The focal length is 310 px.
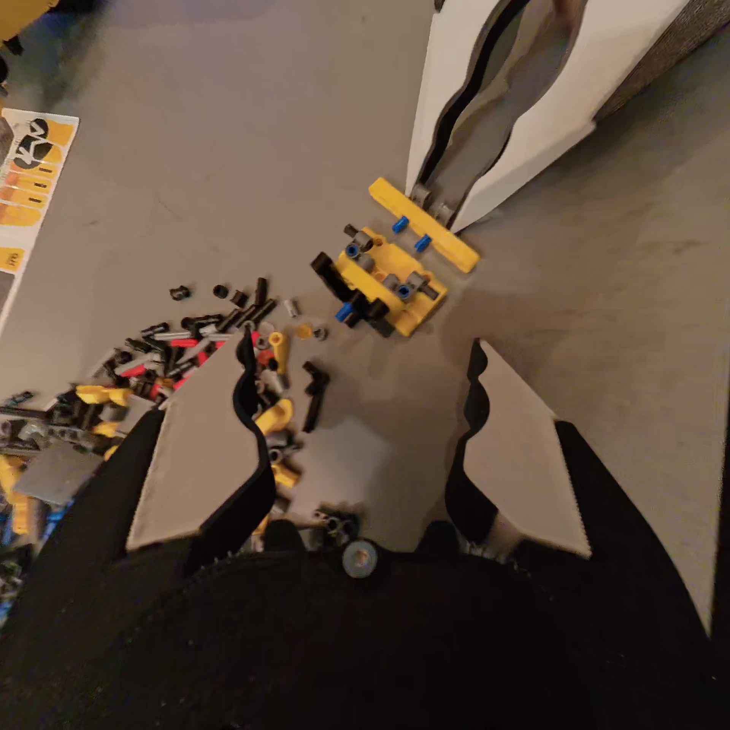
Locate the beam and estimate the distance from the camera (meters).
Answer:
(424,225), 0.157 meters

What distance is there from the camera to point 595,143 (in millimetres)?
155

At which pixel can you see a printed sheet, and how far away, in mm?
[27, 178], 215 mm

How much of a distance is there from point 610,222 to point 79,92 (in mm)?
352

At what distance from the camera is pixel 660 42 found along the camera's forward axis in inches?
3.59

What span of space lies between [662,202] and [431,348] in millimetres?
129

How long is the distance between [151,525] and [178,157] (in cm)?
22.9

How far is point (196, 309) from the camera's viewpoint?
183mm

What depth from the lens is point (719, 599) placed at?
126 millimetres

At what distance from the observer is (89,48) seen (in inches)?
8.71

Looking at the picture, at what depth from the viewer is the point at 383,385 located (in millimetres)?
159

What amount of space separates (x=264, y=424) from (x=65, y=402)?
127 millimetres

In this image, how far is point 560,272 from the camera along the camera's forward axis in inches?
5.94

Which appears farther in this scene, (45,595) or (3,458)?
(3,458)

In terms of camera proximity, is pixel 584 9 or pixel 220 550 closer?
pixel 220 550

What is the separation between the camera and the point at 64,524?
0.061 metres

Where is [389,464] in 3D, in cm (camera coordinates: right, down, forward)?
(1.2, 5.0, 15.4)

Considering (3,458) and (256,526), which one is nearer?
(256,526)

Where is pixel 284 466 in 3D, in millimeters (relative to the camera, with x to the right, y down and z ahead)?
(-43, 54, 162)
